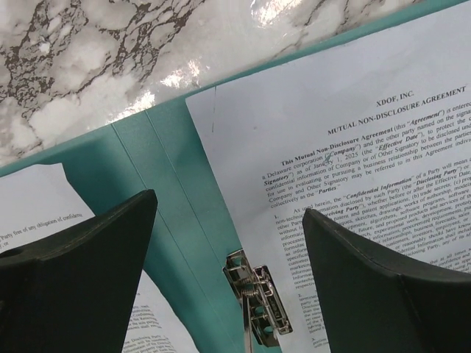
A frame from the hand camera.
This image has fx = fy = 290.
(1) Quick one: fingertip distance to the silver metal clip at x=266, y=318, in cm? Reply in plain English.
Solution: About 10.8cm straight-line.
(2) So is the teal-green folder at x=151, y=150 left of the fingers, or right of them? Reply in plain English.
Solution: The teal-green folder at x=151, y=150? left.
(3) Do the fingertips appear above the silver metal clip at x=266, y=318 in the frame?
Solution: Yes.
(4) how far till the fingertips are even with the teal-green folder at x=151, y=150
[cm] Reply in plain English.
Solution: Something like 3.9cm.
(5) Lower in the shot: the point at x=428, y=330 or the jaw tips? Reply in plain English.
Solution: The point at x=428, y=330 is lower in the shot.
